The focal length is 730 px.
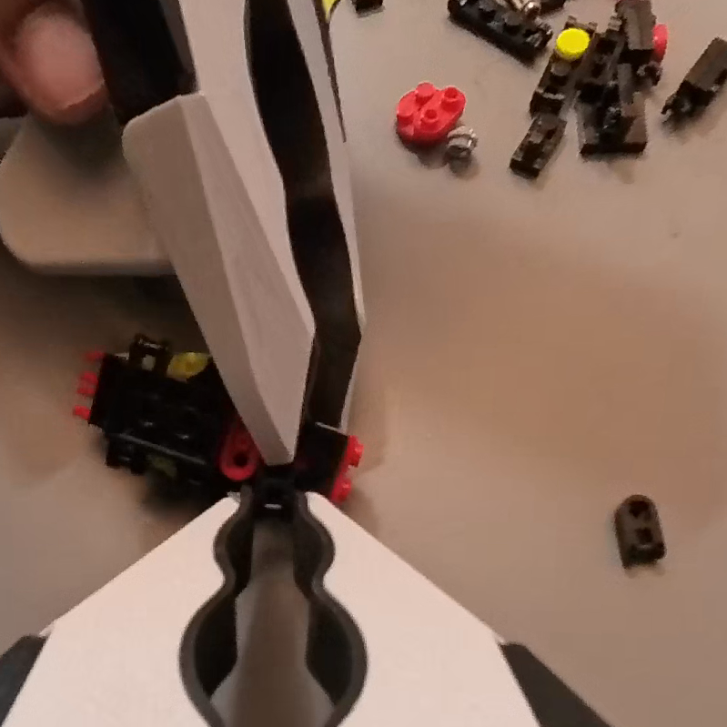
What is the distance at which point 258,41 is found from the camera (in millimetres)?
167

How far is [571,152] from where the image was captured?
0.219 metres

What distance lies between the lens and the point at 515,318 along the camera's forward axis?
19.4cm

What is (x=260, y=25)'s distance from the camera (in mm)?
166

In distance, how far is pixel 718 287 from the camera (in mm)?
200

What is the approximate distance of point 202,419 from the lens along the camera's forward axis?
15.8cm

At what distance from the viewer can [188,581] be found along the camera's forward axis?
98 millimetres

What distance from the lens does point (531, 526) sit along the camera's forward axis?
16.7 centimetres

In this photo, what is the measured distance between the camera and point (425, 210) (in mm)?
209
